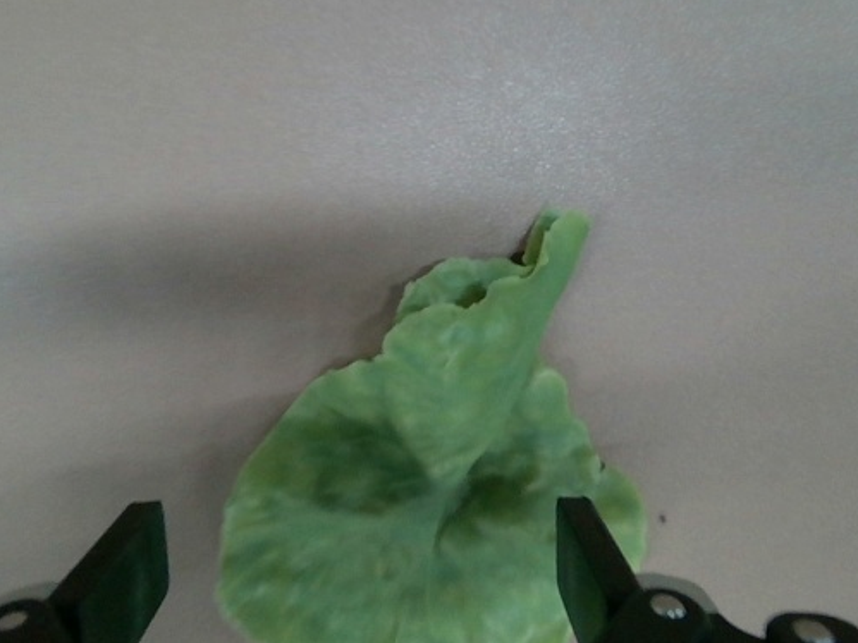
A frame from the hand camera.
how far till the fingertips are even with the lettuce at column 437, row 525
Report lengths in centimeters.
Around 2.3 centimeters

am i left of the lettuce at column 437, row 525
Yes

